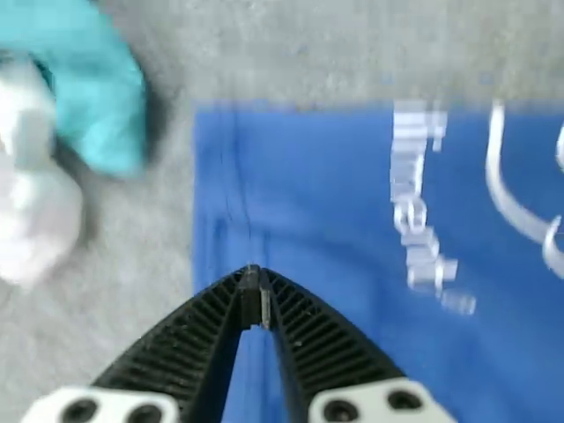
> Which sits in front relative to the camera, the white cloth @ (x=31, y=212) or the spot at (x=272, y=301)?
the spot at (x=272, y=301)
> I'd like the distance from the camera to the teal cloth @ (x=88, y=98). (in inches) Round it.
6 inches
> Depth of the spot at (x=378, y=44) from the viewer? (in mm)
153 millimeters
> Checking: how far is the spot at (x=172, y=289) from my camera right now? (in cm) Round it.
18 centimeters
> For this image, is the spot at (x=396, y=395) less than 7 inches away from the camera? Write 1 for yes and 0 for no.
1
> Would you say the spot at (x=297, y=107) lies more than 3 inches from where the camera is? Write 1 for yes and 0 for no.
1
